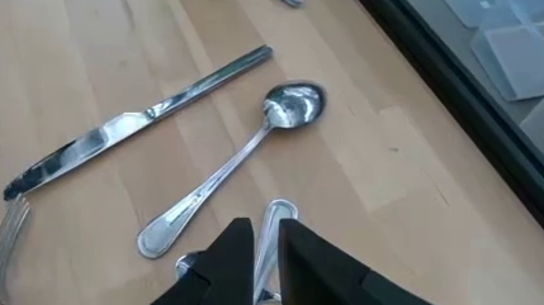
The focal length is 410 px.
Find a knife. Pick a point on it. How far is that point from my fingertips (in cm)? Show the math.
Where the fingertips would meet: at (264, 240), depth ~ 10.9 cm
Knife: at (129, 122), depth ~ 29.9 cm
Forward = object depth - fingertip depth = 29.9 - 10.9 = 19.0 cm
Right of the fingertips ~ -7.9 cm
Down from the fingertips ~ -5.4 cm
Distance = sqrt(forward**2 + right**2 + down**2) = sqrt(19.0**2 + (-7.9)**2 + (-5.4)**2) = 21.3 cm
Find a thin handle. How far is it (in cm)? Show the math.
Location: (157, 237)
Edges: (141, 253), (268, 126)
Apparent size = sqrt((268 - 141)**2 + (253 - 126)**2) = 180 px
Real size ~ 12.5 cm
Depth = focal length * real size / apparent size = 410 * 12.5 / 180 = 28.5 cm
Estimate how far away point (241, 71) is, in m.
0.323
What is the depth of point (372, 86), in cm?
32.0
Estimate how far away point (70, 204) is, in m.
0.273
